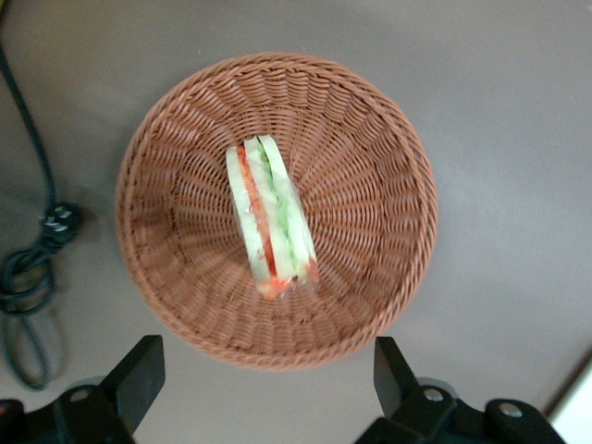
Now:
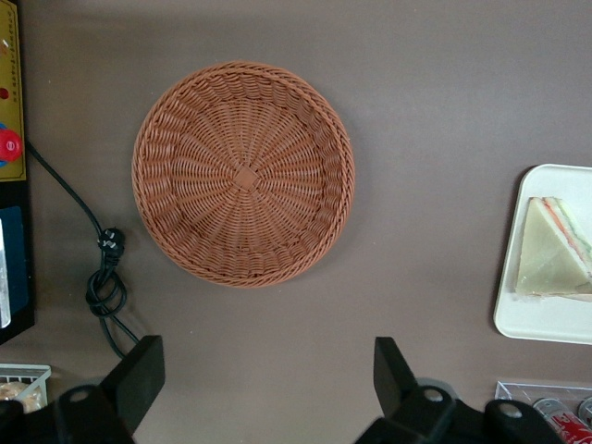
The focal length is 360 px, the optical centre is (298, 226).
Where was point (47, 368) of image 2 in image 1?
out of view
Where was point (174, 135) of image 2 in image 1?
[207, 121]
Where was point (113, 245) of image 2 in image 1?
[61, 229]
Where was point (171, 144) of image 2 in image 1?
[198, 131]
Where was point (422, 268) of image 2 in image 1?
hidden
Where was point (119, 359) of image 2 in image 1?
[7, 371]
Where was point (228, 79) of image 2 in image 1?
[315, 82]
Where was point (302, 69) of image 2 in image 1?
[407, 111]
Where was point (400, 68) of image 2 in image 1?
[522, 162]
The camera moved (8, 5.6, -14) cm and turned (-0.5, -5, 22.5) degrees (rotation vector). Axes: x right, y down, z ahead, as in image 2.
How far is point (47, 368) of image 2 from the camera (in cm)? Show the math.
Match in image 1: out of view, so can't triangulate
Depth ≈ 58.2 cm
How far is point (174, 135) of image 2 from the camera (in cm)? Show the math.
Match in image 1: (207, 121)
Lens distortion: small
Without the rotation = (207, 121) rotated by (0.5, 5, -22.5) degrees = (206, 156)
Shift in x = 206 - 174 = 32 px
Pixels from centre = 206 - 298 = -92 px
Depth = (focal length × move right - pixels from centre × move ahead) / shift = (360 × 8 - (-92) × (-14)) / 32 = (2880 - 1288) / 32 = 1592 / 32 = 49.8 cm
